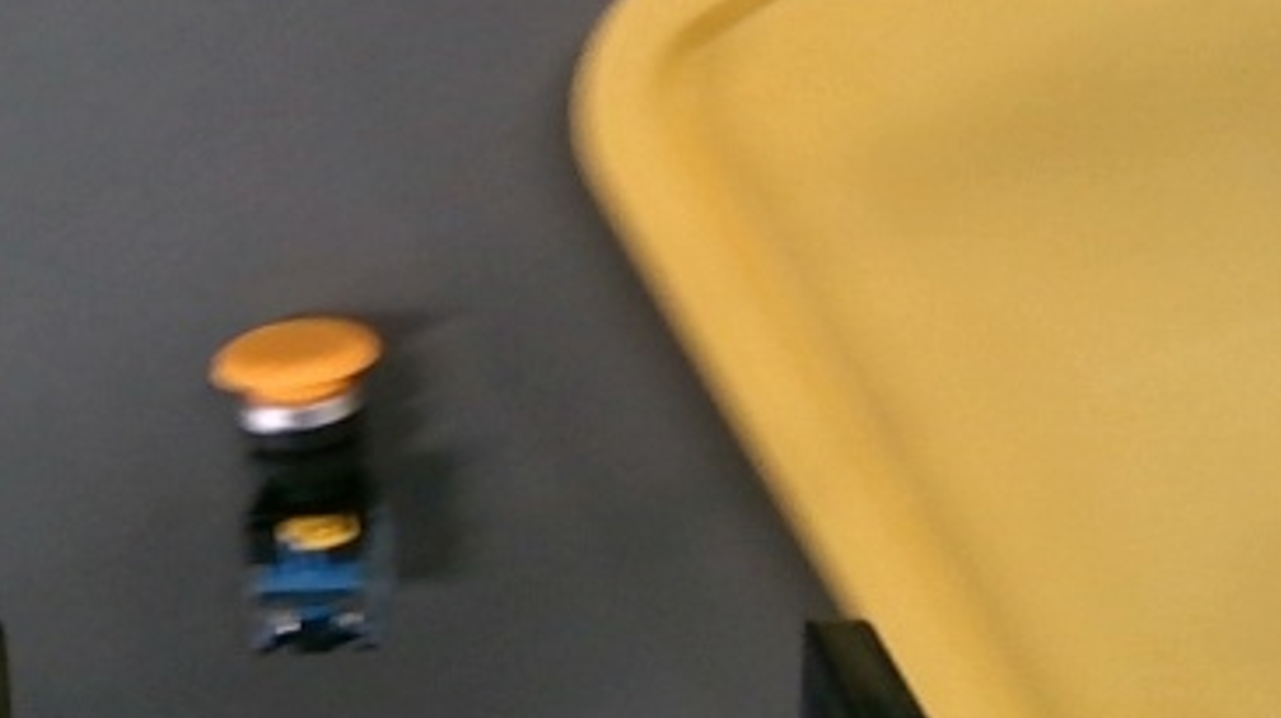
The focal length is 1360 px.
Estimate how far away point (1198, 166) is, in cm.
32.8
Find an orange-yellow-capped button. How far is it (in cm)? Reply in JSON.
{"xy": [292, 362], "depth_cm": 32.9}
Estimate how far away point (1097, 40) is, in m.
0.323
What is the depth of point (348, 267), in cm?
35.1
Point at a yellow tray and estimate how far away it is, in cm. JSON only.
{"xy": [1083, 176], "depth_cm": 33.0}
